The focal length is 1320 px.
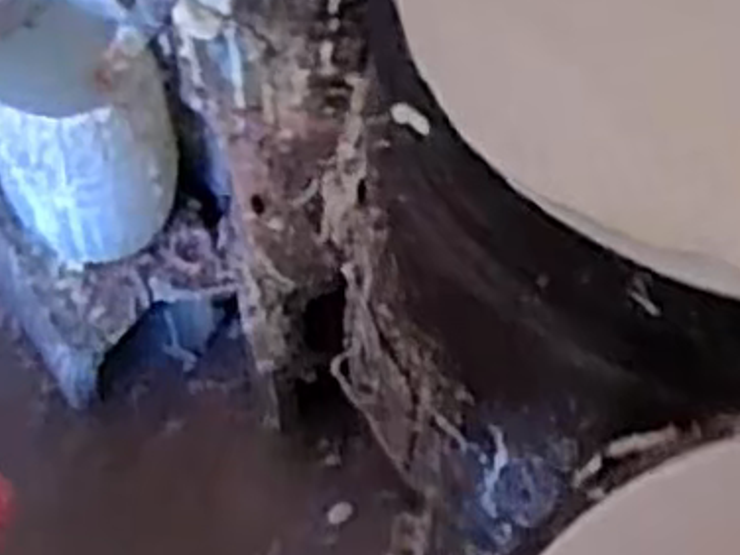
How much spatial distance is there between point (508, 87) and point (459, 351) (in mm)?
180

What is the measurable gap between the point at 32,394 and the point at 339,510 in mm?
389

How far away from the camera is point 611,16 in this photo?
822 millimetres

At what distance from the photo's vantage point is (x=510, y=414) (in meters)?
0.781

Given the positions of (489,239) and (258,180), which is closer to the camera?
(489,239)

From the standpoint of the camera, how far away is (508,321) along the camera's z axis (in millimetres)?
699

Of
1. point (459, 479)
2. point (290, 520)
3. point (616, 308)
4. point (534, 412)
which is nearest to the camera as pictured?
point (616, 308)

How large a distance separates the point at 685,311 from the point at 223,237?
83.1 cm

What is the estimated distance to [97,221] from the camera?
1.269m

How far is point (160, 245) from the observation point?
138.3cm

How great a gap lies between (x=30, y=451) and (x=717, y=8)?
991mm

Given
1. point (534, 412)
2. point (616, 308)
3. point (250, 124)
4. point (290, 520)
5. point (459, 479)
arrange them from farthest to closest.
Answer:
point (290, 520), point (250, 124), point (459, 479), point (534, 412), point (616, 308)

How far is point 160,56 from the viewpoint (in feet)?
3.910

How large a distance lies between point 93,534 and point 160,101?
0.530m

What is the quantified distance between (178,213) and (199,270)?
0.075 metres

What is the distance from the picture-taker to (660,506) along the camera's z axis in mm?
540

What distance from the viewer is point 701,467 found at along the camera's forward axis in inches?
21.19

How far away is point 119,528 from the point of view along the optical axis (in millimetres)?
1479

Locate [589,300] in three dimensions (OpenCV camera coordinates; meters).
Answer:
(0.103, 0.011, 0.627)

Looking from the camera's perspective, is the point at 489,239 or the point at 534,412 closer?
the point at 489,239

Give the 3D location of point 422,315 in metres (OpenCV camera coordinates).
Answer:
(0.031, 0.023, 0.779)

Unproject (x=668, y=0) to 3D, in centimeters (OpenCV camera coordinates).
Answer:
(17.8, -16.4, 80.9)

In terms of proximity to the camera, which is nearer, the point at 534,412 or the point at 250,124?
the point at 534,412
